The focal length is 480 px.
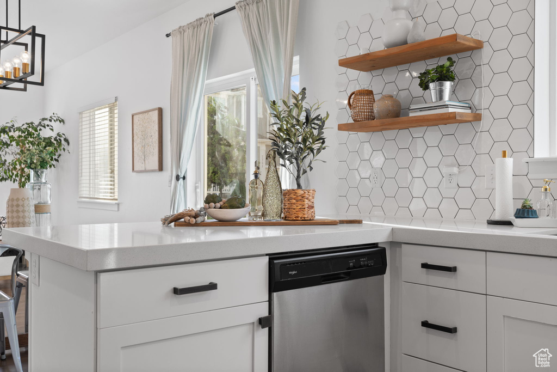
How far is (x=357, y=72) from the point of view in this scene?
2.80 m

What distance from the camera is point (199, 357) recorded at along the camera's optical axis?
1385mm

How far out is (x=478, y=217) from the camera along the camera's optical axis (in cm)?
226

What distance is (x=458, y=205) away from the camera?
234 centimetres

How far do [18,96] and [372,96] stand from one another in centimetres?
608

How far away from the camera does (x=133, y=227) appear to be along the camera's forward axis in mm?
1739

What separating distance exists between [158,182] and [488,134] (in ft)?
10.2

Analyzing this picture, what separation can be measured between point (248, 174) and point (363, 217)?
4.58ft

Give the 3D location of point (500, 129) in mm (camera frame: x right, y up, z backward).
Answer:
(1010, 255, -2186)

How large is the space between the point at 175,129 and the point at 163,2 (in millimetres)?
1183

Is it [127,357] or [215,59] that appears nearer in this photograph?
[127,357]

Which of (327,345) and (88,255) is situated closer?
(88,255)

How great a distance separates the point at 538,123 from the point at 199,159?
9.33 feet

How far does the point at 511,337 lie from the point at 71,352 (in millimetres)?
1330

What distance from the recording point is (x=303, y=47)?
315cm

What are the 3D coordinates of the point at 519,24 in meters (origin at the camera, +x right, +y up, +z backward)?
(1.06, 0.71, -2.11)

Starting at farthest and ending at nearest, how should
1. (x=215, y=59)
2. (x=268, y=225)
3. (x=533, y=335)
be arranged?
1. (x=215, y=59)
2. (x=268, y=225)
3. (x=533, y=335)

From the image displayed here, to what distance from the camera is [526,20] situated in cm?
209

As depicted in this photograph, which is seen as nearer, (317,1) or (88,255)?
(88,255)

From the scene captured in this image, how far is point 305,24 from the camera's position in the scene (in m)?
3.14

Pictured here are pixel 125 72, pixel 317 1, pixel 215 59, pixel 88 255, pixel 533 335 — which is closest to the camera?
pixel 88 255

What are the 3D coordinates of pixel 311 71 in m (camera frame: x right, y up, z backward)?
(0.22, 0.74, -3.10)

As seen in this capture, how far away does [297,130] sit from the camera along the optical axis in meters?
2.01
